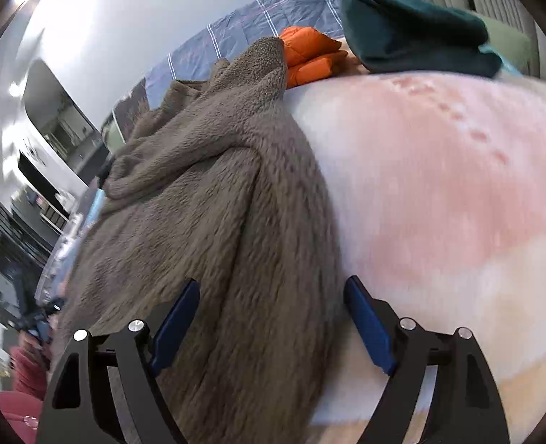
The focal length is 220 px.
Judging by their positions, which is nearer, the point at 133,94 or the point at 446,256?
the point at 446,256

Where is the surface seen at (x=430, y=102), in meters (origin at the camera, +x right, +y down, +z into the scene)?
(0.143, -0.109, 0.140)

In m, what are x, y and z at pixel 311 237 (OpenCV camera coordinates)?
(0.021, 0.008, 0.117)

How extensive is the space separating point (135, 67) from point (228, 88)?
4.696 feet

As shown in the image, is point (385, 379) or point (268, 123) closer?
point (385, 379)

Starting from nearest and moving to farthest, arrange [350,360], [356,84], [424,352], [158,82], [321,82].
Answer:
[424,352] → [350,360] → [356,84] → [321,82] → [158,82]

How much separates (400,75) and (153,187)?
374 millimetres

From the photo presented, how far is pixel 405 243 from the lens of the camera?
0.10 meters

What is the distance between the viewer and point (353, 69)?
29.2 centimetres

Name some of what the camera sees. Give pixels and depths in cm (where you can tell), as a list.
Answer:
- quilt (240,34): 80.6 cm
- folded garment (413,34)

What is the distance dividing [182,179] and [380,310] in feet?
0.80

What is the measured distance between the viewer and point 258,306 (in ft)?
0.36

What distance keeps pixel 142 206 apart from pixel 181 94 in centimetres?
31.2

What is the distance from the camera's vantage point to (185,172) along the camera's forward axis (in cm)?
25.8

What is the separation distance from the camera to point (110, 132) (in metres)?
1.27

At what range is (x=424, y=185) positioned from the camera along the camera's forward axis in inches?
4.29

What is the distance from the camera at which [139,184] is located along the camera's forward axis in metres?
0.30

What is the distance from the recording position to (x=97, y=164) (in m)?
2.51
